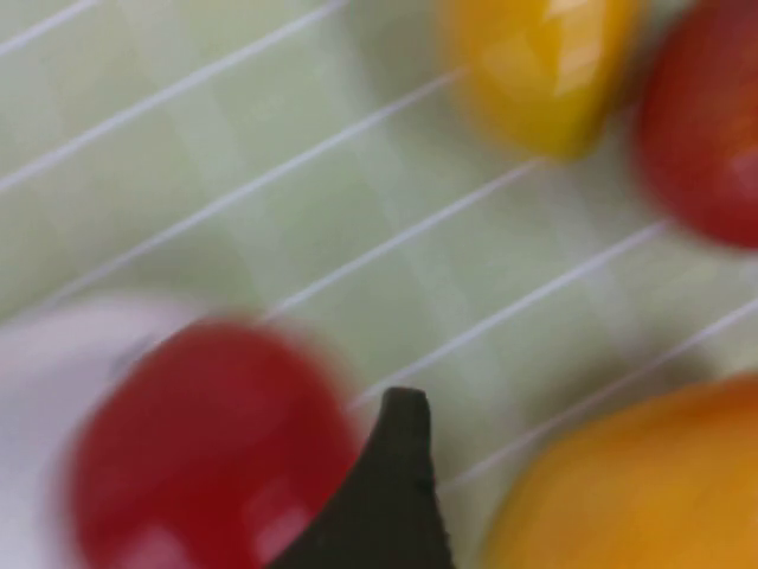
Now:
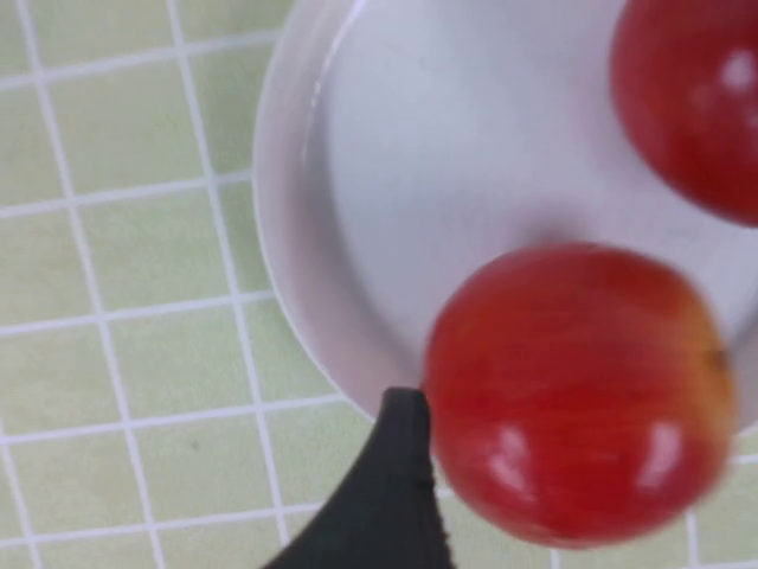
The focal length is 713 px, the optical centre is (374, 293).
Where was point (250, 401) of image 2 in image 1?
out of view
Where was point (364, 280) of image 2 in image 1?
out of view
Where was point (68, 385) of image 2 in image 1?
out of view
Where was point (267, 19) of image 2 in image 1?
out of view
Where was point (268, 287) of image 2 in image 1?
out of view
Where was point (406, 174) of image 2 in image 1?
out of view
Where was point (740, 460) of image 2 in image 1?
out of view
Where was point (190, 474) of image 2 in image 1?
out of view
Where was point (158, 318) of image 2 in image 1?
out of view
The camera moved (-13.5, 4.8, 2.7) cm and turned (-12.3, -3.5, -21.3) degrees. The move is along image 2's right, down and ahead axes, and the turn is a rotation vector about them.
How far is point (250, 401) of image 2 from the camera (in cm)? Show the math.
Same point in image 1: out of view, so can't triangulate
Depth ≈ 25.3 cm
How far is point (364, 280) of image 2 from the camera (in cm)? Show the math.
Same point in image 1: out of view, so can't triangulate
Depth ≈ 23.5 cm
